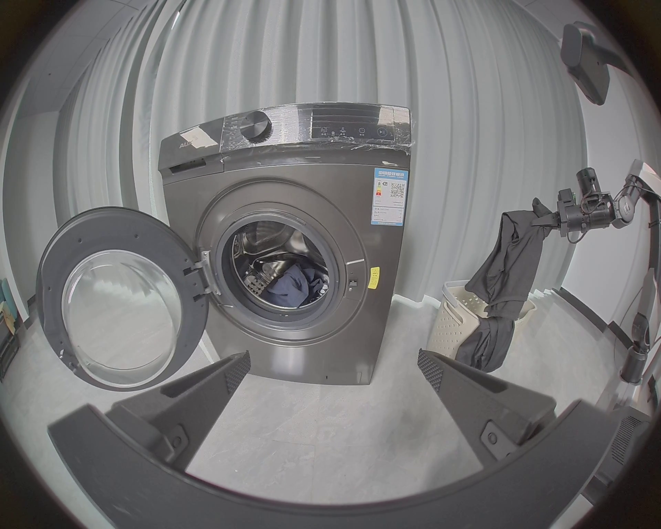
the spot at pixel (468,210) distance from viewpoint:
32.0 inches.
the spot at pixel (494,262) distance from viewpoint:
15.0 inches.
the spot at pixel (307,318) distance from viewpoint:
18.4 inches.
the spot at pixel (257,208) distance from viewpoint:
14.2 inches.
